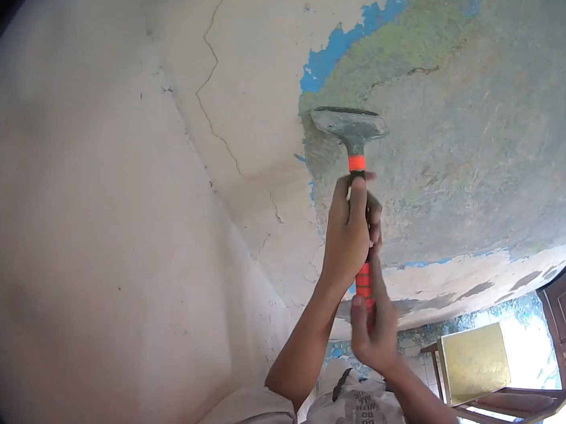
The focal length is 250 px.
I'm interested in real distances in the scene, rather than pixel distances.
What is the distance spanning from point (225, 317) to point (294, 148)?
30.2 centimetres

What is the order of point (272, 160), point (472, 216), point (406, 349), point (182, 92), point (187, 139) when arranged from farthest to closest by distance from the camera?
1. point (406, 349)
2. point (472, 216)
3. point (272, 160)
4. point (187, 139)
5. point (182, 92)

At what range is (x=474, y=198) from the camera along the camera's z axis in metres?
0.42

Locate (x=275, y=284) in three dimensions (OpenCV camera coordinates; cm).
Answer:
(-2.7, 21.6, 72.0)

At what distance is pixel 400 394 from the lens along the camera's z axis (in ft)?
0.89

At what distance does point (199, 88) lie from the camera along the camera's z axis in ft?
0.95

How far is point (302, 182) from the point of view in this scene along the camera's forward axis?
1.364 ft

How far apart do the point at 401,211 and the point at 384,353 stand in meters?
0.30

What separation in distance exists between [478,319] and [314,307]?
1.72m

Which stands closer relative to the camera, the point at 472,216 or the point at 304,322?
the point at 304,322

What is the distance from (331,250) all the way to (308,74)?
8.75 inches

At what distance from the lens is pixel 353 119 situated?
0.30 meters

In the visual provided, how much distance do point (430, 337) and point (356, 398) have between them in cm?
125.7

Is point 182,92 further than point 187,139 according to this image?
No

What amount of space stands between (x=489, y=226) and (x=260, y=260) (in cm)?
63.3

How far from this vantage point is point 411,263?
2.057 ft

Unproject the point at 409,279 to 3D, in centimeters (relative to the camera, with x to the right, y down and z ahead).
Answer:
(40.3, 21.6, 69.3)

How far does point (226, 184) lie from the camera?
422 millimetres

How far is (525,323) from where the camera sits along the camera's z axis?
39.79 inches

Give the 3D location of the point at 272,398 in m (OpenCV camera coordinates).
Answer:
(-0.028, 0.269, 0.282)

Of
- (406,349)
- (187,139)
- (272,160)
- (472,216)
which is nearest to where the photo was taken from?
(187,139)

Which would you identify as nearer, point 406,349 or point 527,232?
point 527,232

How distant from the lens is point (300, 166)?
388 millimetres
